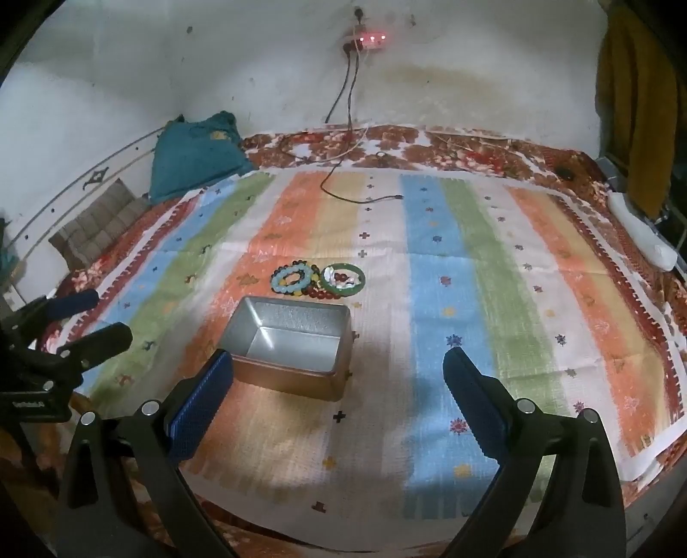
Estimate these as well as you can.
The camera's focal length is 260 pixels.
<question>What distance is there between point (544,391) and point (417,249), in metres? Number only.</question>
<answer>0.324</answer>
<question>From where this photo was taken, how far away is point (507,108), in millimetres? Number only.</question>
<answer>754</answer>
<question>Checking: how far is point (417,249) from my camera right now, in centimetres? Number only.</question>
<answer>46.6</answer>
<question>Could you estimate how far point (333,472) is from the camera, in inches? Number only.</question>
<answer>8.3</answer>
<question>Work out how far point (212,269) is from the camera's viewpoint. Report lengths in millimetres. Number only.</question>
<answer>464</answer>
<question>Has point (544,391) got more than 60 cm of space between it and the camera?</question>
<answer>no</answer>
